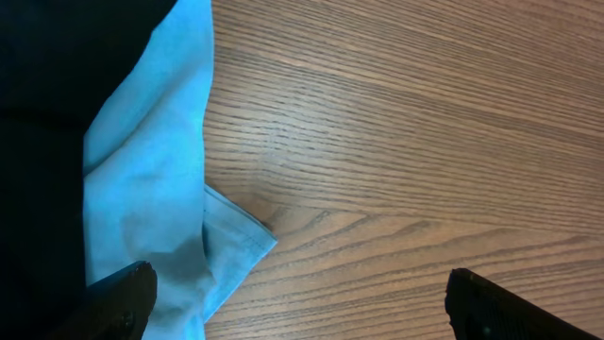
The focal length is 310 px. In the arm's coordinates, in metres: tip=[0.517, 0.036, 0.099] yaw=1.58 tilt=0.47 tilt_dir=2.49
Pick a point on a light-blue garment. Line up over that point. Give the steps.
Light-blue garment: pixel (160, 220)
Where the gripper would land: (252, 208)
Gap right in the image: about -0.052 m
Gap up in the image: about -0.001 m
Image right, in the arm's axes = (cos(yaw), sin(yaw)) = (cos(1.58), sin(1.58)) = (-0.009, 1.000)
Image up, in the arm's axes = (-sin(yaw), cos(yaw)) = (-1.000, -0.009)
Move = gap right * image right + gap up * image up = -0.052 * (-0.009, 1.000) + (-0.001) * (-1.000, -0.009) = (0.001, -0.052) m
Goal = tip + move = (0.517, 0.036) + (0.001, -0.052) = (0.518, -0.016) m
Distance to move = sqrt(0.001^2 + (-0.052)^2) = 0.052 m
Lined up before moving (within 0.02 m)? 0.052 >= 0.02, so no
